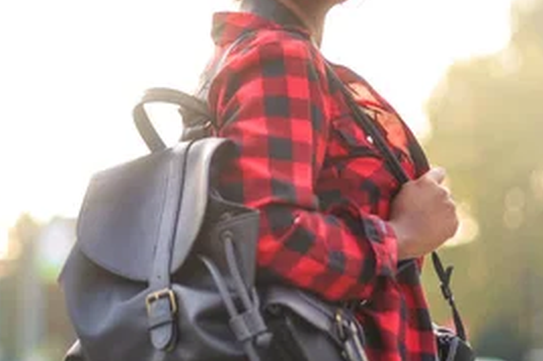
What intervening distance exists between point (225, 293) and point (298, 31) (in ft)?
1.93

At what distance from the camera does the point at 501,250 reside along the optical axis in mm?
51453

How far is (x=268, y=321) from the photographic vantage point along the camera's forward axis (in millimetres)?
2539

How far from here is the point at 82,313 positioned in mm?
2689

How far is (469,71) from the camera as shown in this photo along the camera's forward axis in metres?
52.2

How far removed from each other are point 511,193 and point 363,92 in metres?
48.6

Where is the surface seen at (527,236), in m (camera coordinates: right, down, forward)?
(7.25, 1.57, 50.61)

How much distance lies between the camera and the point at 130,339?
2.60m

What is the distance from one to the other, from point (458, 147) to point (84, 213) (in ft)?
161

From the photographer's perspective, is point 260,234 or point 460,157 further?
point 460,157

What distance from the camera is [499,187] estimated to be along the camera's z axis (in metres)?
50.7

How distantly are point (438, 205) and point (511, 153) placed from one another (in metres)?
47.6

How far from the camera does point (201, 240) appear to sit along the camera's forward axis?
260 centimetres

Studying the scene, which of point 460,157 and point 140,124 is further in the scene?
point 460,157

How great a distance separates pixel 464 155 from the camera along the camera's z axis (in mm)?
51343

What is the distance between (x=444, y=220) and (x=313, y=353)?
1.35ft

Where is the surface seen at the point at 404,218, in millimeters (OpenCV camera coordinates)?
(207, 58, 2786)

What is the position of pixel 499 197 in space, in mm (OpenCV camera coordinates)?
(6512, 488, 51094)

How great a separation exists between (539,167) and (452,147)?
3.51 meters

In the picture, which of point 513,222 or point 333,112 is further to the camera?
point 513,222

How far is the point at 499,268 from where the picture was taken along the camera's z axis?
51654mm
